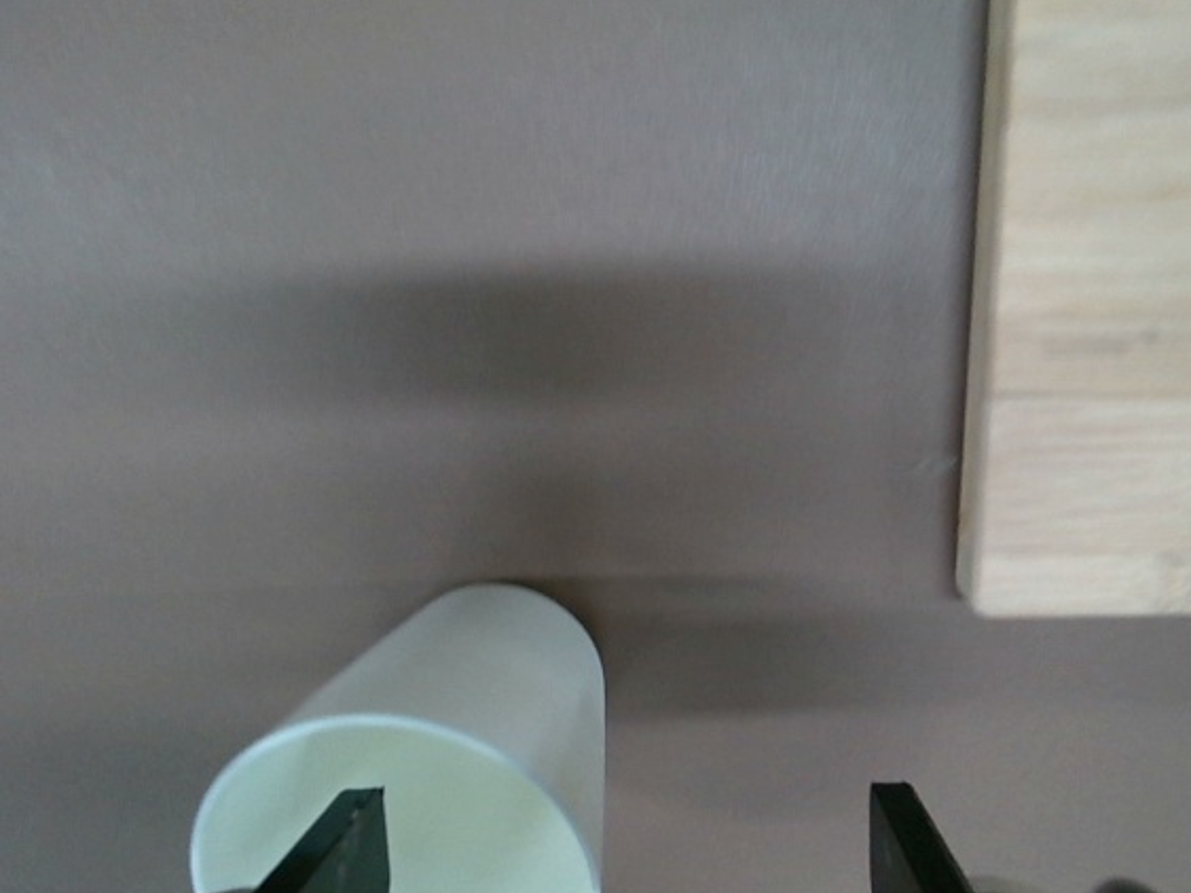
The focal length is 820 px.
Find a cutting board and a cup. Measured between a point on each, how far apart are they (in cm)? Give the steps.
Cutting board: at (1164, 123), depth ≈ 16.6 cm
Cup: at (468, 716), depth ≈ 14.8 cm
Gap across the image ≈ 18.0 cm
Depth gap = 16.6 - 14.8 = 1.8 cm
Straight-line distance = √(gap across the image² + depth gap²) = √(18.0² + 1.8²) = 18.1 cm
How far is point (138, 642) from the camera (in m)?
0.228
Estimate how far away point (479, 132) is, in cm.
18.6
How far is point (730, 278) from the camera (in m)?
0.193
